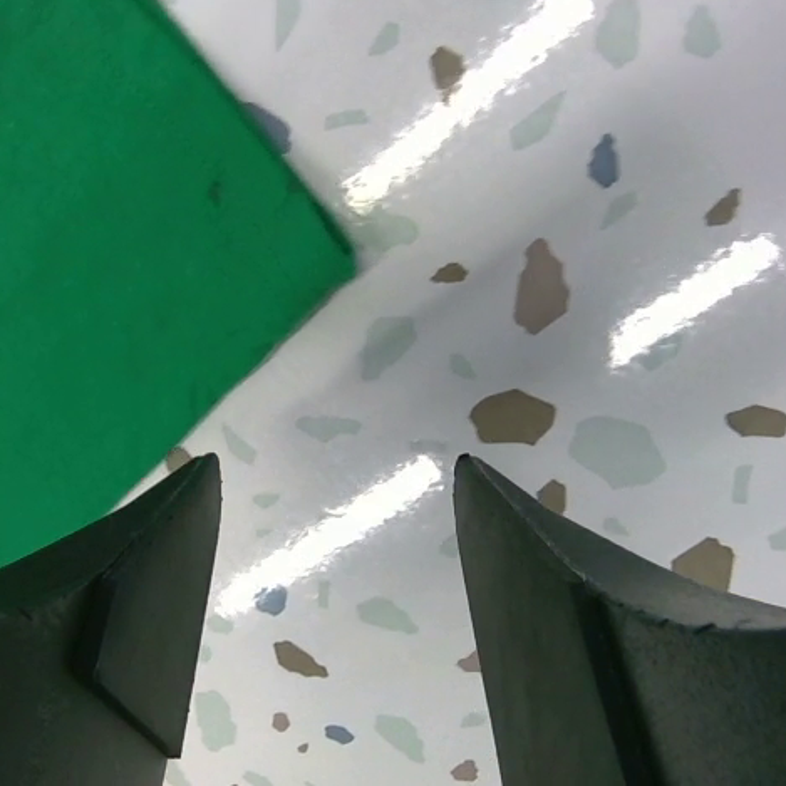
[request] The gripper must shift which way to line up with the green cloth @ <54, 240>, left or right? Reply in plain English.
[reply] The lateral correction needed for the green cloth @ <54, 240> is to the left.
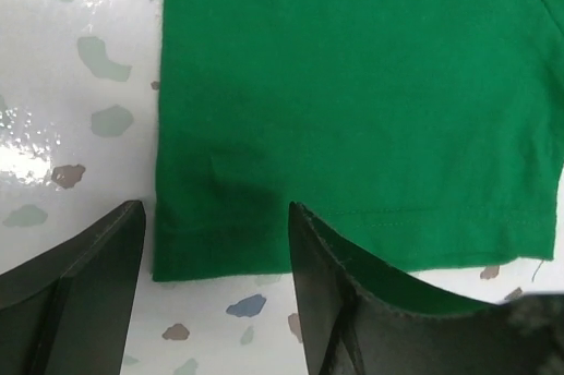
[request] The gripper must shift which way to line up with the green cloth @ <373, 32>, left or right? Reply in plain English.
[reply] The lateral correction needed for the green cloth @ <373, 32> is to the right.
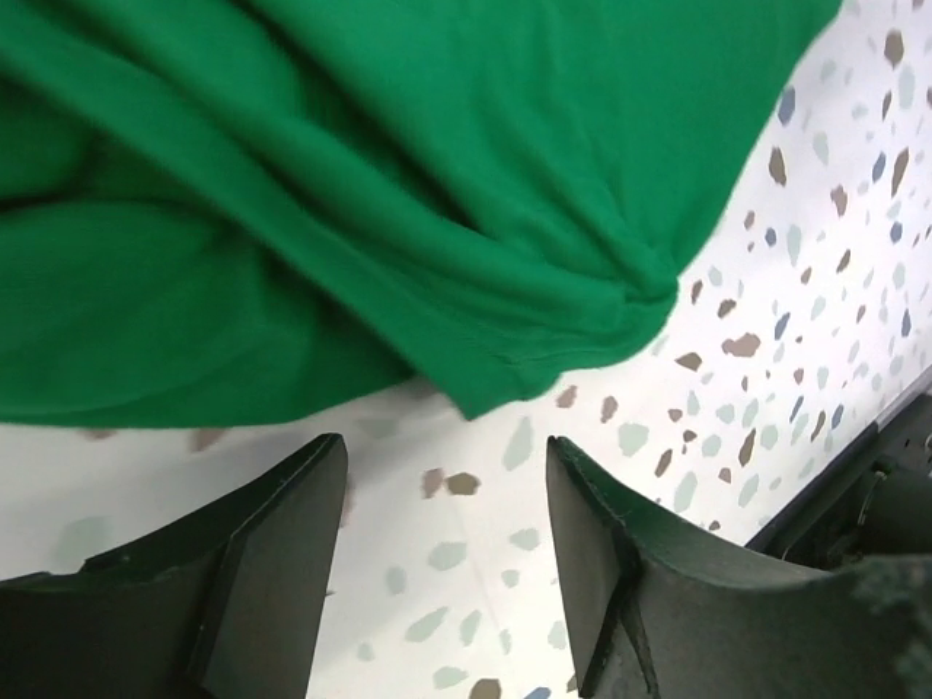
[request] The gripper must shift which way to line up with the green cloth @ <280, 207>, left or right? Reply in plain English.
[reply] The lateral correction needed for the green cloth @ <280, 207> is to the left.
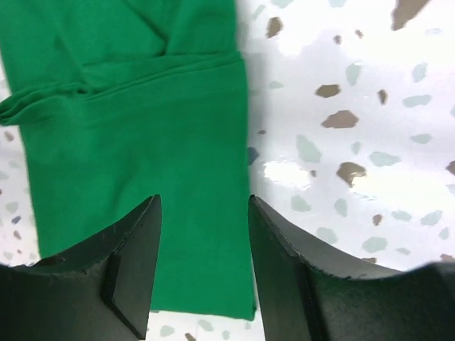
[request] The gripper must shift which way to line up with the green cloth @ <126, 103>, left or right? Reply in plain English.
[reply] The lateral correction needed for the green cloth @ <126, 103> is to the left.
